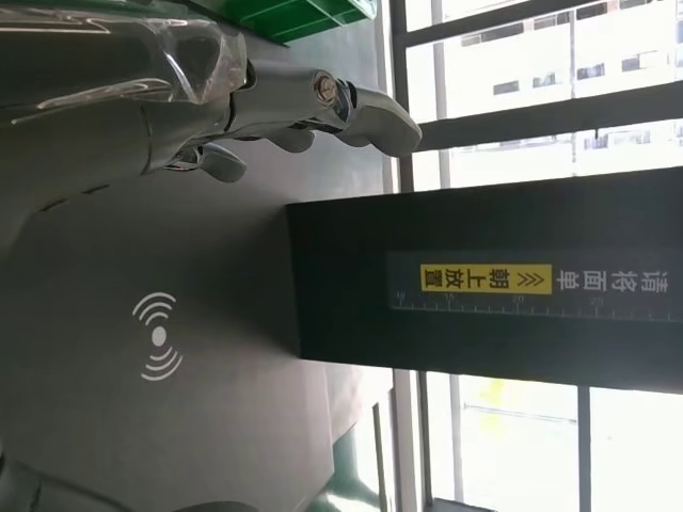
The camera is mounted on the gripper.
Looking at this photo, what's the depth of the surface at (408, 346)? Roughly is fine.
35 cm

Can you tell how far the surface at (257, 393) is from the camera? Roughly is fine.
35 cm

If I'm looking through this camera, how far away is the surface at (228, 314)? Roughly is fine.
32 cm

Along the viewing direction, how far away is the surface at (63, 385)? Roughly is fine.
19 cm

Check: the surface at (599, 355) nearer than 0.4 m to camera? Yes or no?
yes

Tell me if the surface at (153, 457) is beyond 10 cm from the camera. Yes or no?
yes

